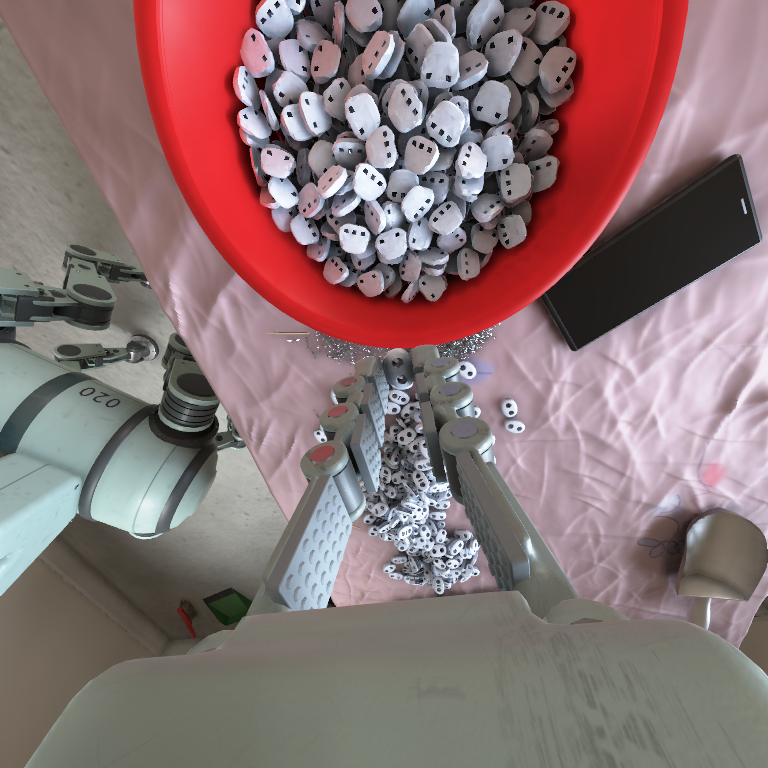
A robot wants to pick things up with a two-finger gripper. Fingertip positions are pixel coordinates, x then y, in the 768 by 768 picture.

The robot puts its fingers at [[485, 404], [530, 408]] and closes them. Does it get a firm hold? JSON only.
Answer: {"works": true}

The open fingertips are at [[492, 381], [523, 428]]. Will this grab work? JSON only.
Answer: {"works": false, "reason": "blocked"}

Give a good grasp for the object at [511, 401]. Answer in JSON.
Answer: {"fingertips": [[489, 406], [526, 404]]}

